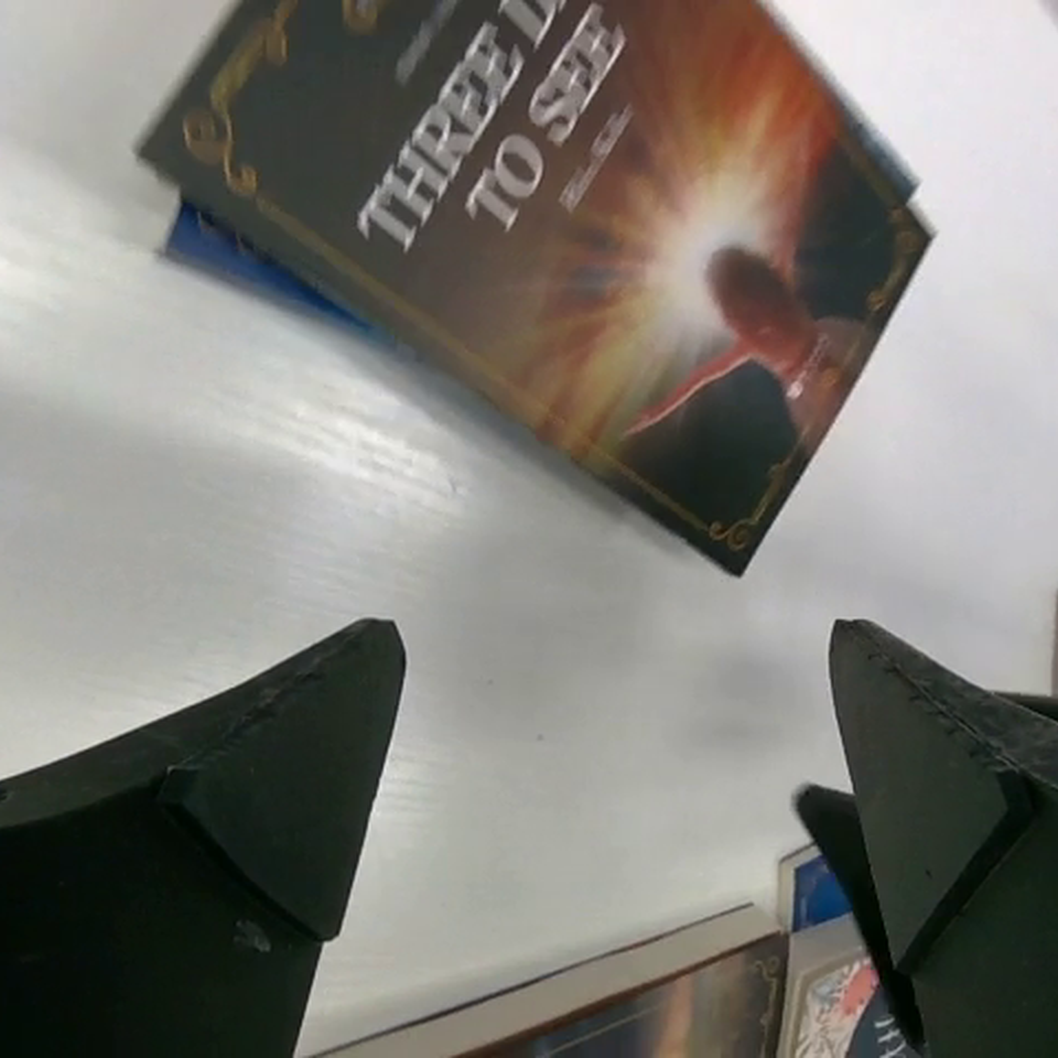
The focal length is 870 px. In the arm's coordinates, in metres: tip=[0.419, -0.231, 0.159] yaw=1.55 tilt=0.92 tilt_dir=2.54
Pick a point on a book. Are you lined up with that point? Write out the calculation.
Book: at (613, 208)
Spot straight below the gripper: (351, 534)
Gap right in the image: about 0.061 m
Gap up in the image: about 0.093 m
Image right, in the arm's axes = (cos(yaw), sin(yaw)) = (cos(1.55), sin(1.55)) = (0.021, 1.000)
Image up, in the arm's axes = (-sin(yaw), cos(yaw)) = (-1.000, 0.021)
Move = gap right * image right + gap up * image up = 0.061 * (0.021, 1.000) + 0.093 * (-1.000, 0.021) = (-0.092, 0.063) m
Goal = tip + move = (0.419, -0.231) + (-0.092, 0.063) = (0.327, -0.168) m
Length of the move = sqrt((-0.092)^2 + 0.063^2) = 0.112 m
Lined up (within 0.02 m)? 0.112 >= 0.02, so no
